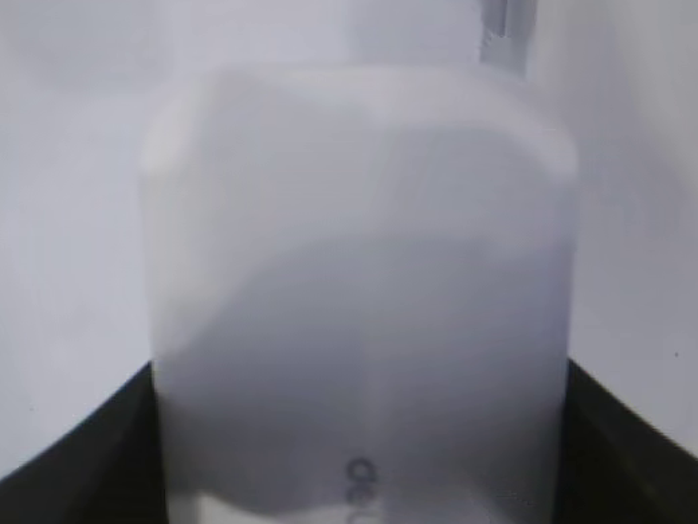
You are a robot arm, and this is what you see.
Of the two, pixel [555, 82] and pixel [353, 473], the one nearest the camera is pixel [353, 473].
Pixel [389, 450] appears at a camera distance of 0.100 metres.
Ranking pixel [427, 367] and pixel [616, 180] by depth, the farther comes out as pixel [616, 180].
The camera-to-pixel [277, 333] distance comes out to 0.097 metres.
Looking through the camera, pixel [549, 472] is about 0.102 metres away.
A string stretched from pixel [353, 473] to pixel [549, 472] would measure 0.030 metres.
